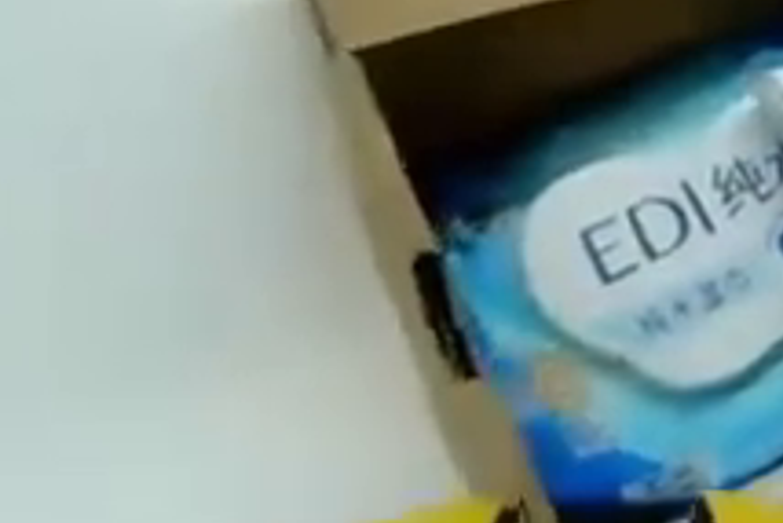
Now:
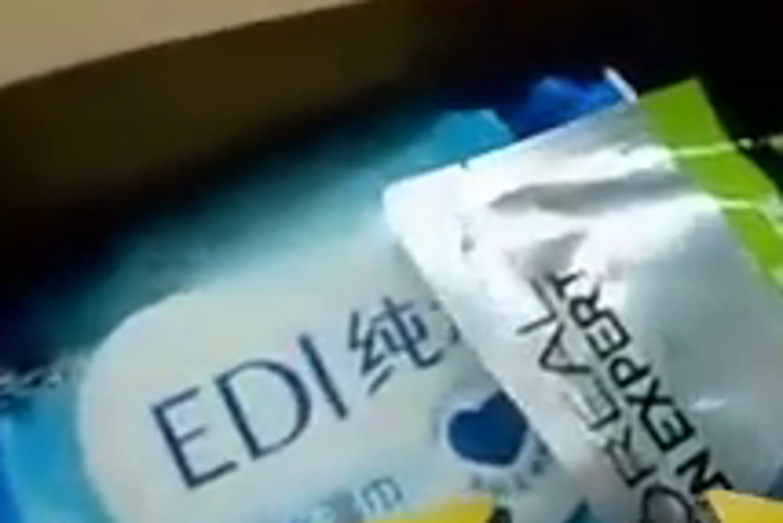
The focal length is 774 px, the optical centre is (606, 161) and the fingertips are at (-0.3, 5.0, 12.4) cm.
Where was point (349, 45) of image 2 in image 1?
out of view
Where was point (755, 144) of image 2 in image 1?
out of view
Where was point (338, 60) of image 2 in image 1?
[696, 8]
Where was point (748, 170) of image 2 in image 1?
out of view
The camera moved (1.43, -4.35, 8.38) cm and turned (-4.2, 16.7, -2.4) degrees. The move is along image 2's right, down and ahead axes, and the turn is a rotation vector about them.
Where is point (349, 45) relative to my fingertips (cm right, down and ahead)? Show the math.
In image 1: out of view, so can't triangulate
Estimated depth ≈ 14.0 cm
Right of the camera ≈ -4.9 cm
Down from the camera ≈ -2.2 cm
From the fingertips = (right, down, depth) - fingertips = (-4.9, -2.2, 14.0) - (-0.3, 5.0, 12.4) = (-4.6, -7.2, 1.6) cm
If I closed now, would that point be between the fingertips? no
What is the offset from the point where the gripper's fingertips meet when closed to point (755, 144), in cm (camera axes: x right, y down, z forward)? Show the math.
In image 1: out of view, so can't triangulate
Estimated depth ≈ 17.8 cm
Right of the camera = (x - centre x) * depth / focal length = (755 - 606) * 17.8 / 774 = 3.4 cm
Down from the camera = (y - centre y) * depth / focal length = (144 - 161) * 17.8 / 774 = -0.4 cm
From the fingertips = (right, down, depth) - fingertips = (3.4, -0.4, 17.8) - (-0.3, 5.0, 12.4) = (3.7, -5.4, 5.4) cm
If I closed now, would that point be between the fingertips? no
